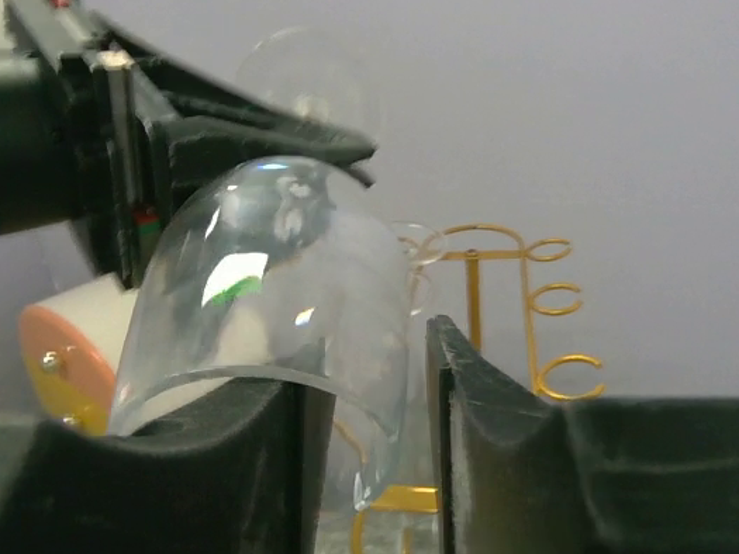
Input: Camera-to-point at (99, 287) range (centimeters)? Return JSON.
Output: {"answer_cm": 57.5}
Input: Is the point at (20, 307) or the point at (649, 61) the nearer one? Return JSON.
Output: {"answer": "point at (649, 61)"}
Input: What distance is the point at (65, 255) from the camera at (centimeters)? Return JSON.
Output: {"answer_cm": 75.6}
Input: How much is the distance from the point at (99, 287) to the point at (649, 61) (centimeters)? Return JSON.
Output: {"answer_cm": 58.8}
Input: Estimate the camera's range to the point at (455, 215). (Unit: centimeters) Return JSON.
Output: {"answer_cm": 63.0}
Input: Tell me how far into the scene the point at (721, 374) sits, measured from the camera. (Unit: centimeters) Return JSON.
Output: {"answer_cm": 66.5}
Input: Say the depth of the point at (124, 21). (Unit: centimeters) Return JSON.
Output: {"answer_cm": 59.0}
